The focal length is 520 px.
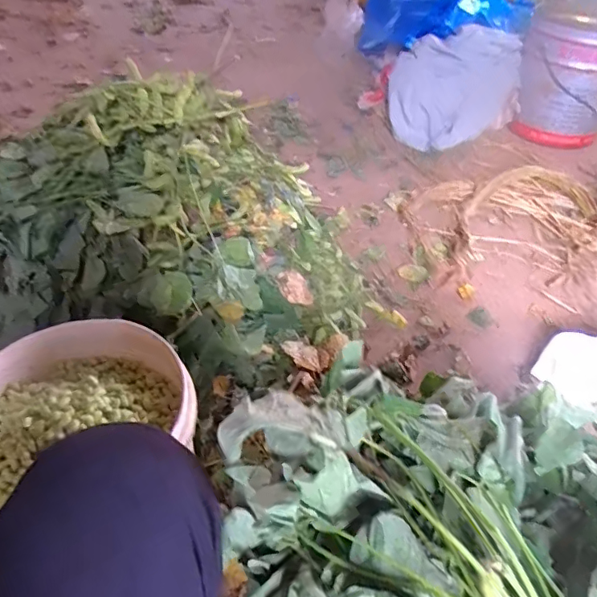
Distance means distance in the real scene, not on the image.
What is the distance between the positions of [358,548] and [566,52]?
1437mm

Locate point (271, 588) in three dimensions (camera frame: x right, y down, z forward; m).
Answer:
(-0.021, 0.221, 0.399)

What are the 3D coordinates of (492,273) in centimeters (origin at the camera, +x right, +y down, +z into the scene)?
(38.9, -5.0, 104.9)

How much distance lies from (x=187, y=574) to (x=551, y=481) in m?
0.27

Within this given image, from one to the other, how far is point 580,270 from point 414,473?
852mm

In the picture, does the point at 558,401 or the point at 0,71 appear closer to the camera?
the point at 558,401

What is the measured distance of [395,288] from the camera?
1019 mm

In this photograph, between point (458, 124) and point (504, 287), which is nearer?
point (504, 287)

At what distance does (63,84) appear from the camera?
1.61 metres

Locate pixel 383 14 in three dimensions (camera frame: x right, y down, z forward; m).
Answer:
(0.258, -0.860, 1.585)

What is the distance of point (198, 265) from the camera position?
2.575 ft

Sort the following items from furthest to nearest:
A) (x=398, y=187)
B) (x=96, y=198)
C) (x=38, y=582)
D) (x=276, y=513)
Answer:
(x=398, y=187)
(x=96, y=198)
(x=276, y=513)
(x=38, y=582)

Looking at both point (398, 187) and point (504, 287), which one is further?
point (398, 187)

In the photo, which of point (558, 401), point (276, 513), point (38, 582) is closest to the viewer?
point (38, 582)

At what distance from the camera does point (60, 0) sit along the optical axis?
7.338 ft

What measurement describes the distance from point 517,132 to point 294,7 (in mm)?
1468

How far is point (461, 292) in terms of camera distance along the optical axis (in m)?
1.01

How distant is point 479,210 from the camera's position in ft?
4.02

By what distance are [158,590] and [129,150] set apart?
2.182ft

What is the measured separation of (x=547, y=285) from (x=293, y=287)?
0.54m

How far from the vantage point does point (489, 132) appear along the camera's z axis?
1464 mm

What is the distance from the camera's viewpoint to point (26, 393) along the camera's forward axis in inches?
23.00

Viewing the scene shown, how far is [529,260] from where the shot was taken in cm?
109.7
